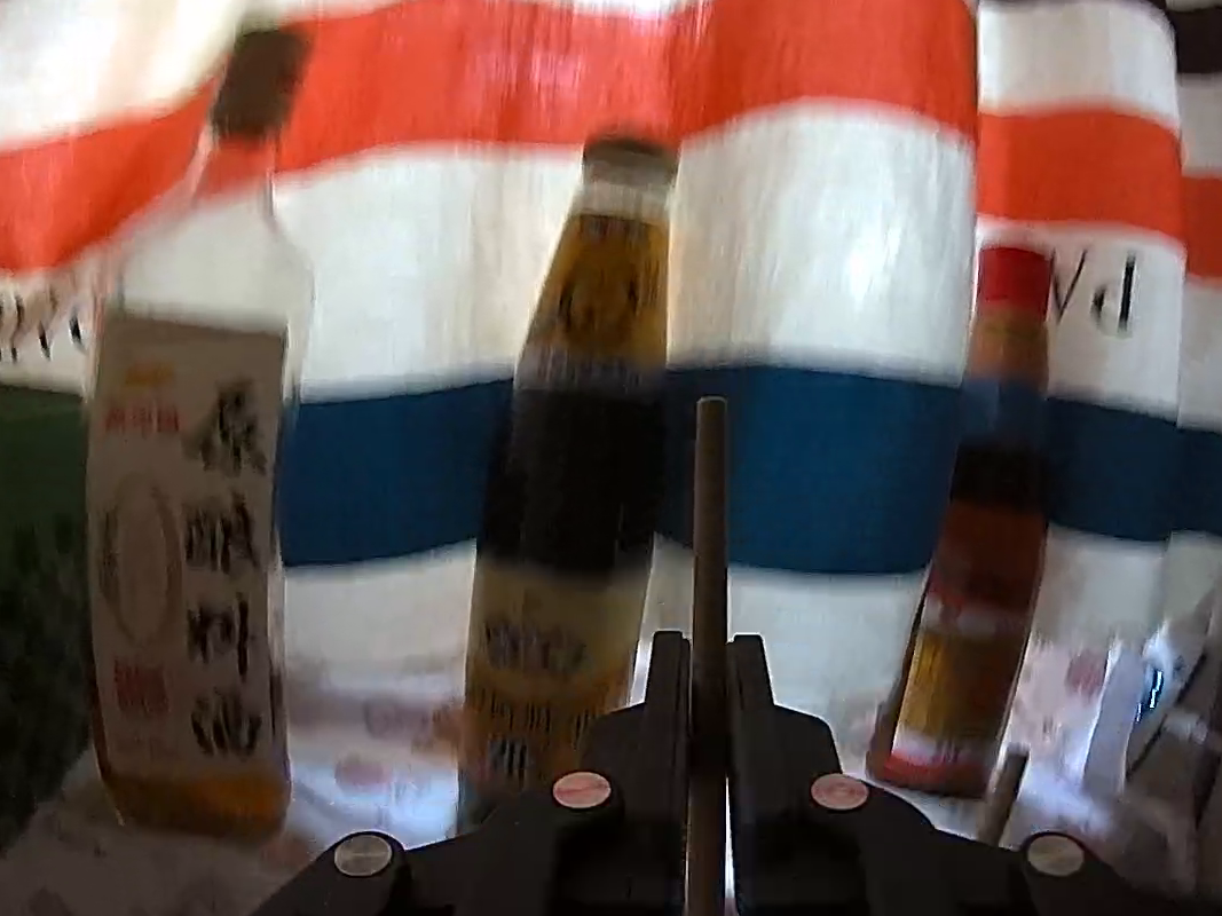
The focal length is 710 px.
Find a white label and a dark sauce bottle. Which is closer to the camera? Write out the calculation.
White label: pixel (189, 552), depth ~ 15.9 cm
Dark sauce bottle: pixel (576, 511), depth ~ 21.6 cm
Depths: 15.9 < 21.6
Answer: white label
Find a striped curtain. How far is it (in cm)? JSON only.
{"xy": [588, 50], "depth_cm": 22.3}
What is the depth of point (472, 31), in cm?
20.1
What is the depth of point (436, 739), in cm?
27.3
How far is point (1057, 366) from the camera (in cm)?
29.1
